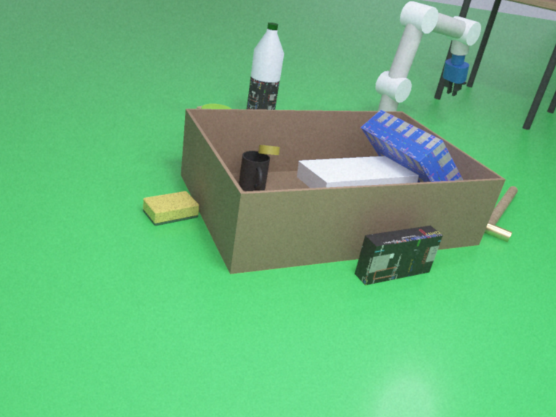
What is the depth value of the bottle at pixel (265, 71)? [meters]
1.53 m
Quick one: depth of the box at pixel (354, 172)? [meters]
1.13 m
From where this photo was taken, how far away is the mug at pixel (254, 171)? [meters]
1.23 m
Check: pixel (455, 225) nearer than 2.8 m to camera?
yes
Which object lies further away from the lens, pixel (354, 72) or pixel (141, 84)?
pixel (354, 72)
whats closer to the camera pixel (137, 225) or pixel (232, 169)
pixel (137, 225)
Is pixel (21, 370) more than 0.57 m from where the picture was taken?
yes
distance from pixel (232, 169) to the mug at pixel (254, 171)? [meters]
0.11 m
